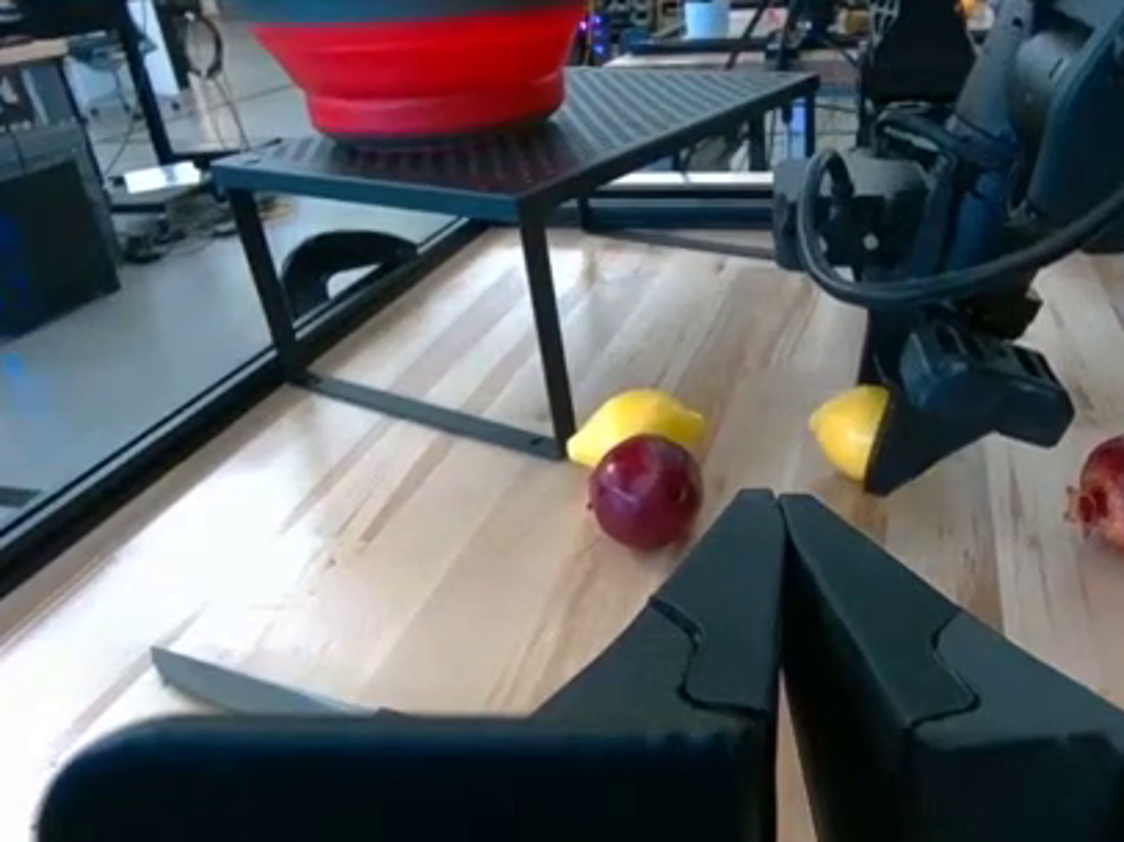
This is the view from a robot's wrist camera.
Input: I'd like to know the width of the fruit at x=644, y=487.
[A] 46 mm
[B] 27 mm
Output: [A] 46 mm
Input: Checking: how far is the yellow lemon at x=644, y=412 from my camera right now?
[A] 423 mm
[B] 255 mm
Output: [A] 423 mm
